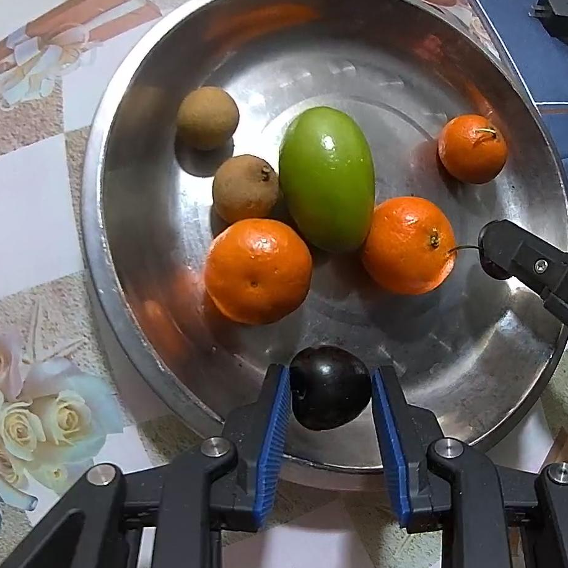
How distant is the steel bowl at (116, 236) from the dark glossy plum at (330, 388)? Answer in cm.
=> Approx. 8.2 cm
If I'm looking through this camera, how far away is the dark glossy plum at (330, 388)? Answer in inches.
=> Approx. 4.4 in
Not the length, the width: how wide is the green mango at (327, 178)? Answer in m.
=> Approx. 0.035 m
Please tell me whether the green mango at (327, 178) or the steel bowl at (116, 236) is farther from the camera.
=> The green mango
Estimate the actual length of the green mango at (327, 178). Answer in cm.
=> Approx. 5.6 cm
